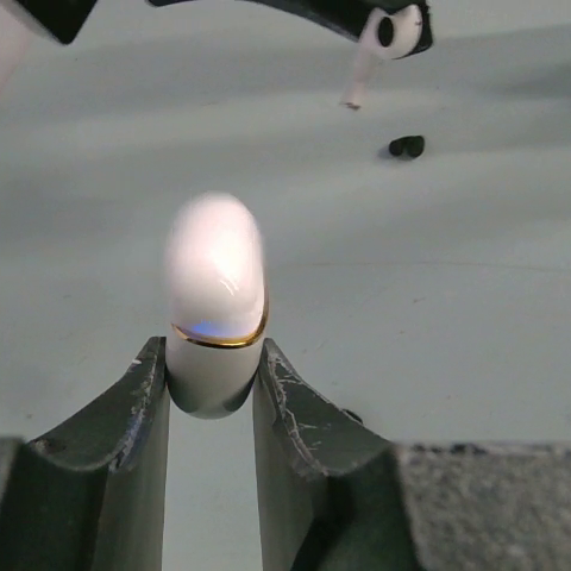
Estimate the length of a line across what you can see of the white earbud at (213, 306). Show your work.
Real size: about 2.2 cm
Opposite edges: (170, 306), (268, 306)
Size in the image = 268 - 170 = 98 px
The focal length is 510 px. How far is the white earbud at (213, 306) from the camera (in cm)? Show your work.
Depth = focal length * real size / size in the image = 510 * 2.2 / 98 = 11.4 cm
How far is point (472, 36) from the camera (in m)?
0.46
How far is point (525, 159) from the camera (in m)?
0.38
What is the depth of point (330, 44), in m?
0.51
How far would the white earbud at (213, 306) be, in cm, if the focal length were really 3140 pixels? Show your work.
Depth = focal length * real size / size in the image = 3140 * 2.2 / 98 = 70.5 cm
